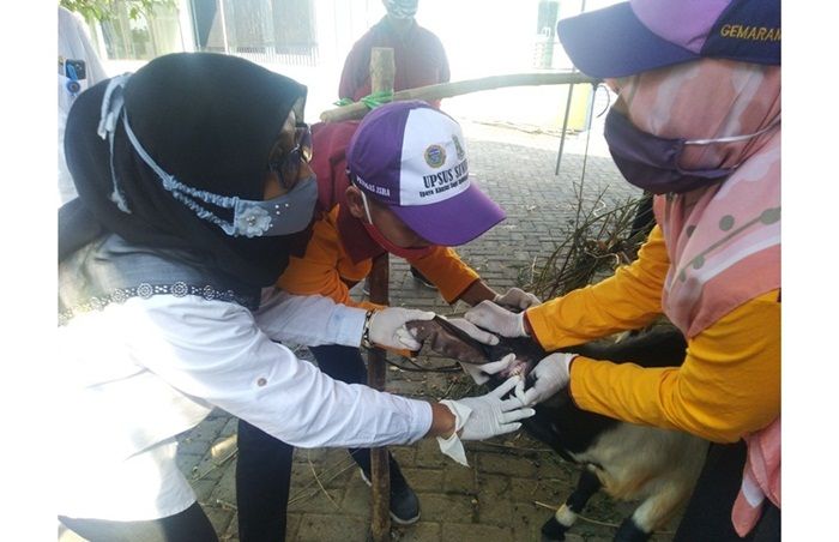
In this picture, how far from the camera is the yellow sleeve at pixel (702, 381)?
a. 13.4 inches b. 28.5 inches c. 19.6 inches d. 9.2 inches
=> b. 28.5 inches
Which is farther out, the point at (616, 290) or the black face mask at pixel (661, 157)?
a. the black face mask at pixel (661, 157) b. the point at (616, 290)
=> b. the point at (616, 290)
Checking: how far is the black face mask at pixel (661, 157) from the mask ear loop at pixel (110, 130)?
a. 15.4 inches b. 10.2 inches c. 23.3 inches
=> c. 23.3 inches
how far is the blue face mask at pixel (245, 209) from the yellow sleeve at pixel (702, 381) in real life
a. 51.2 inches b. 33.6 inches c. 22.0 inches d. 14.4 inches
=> c. 22.0 inches
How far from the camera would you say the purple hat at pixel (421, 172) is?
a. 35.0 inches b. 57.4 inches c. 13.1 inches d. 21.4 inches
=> a. 35.0 inches
